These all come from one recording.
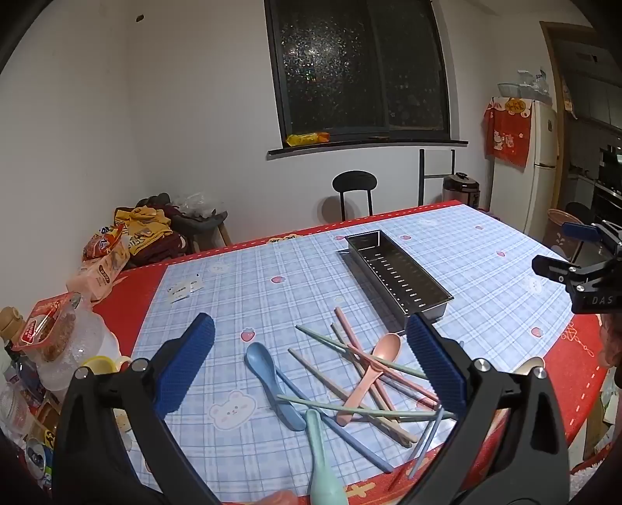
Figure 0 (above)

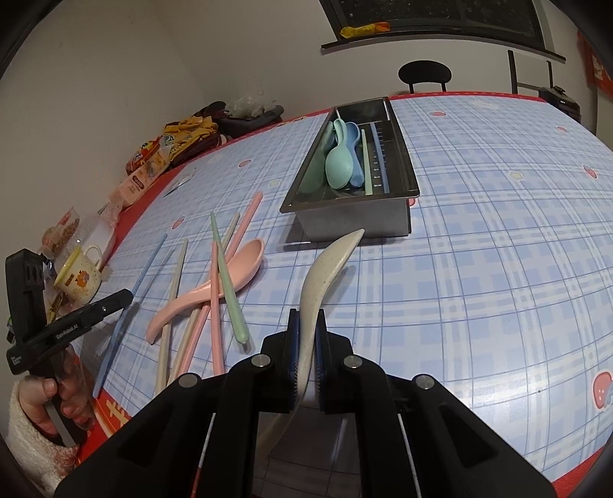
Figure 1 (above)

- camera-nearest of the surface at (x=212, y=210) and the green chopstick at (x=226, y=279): green chopstick at (x=226, y=279)
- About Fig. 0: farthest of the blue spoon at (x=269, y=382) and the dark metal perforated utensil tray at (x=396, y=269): dark metal perforated utensil tray
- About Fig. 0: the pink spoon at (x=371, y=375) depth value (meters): 0.266
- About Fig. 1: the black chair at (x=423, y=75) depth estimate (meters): 0.695
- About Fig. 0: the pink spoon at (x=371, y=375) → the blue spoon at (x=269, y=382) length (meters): 0.133
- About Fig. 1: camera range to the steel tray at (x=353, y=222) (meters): 0.162
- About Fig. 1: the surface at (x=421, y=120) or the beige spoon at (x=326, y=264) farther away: surface at (x=421, y=120)
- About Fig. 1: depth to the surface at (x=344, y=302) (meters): 0.145
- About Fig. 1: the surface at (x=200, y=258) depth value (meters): 0.239
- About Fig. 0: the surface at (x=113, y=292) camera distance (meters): 0.507
